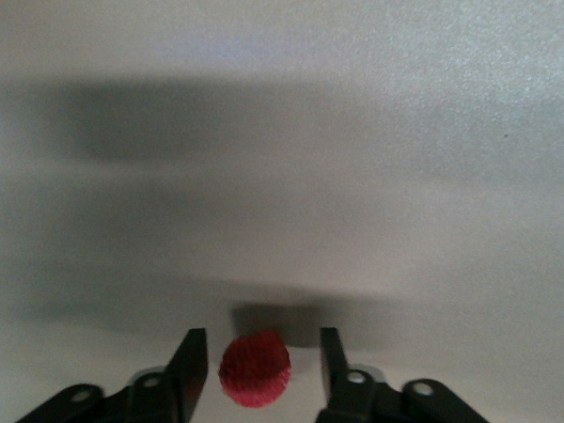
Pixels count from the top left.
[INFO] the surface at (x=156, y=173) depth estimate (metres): 0.155
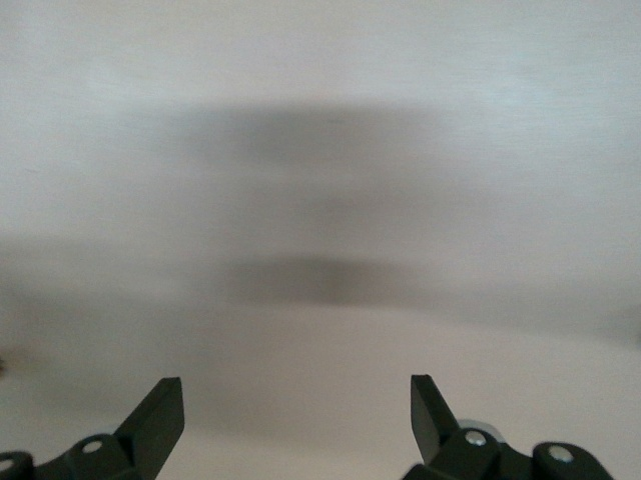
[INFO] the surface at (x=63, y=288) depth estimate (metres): 0.310
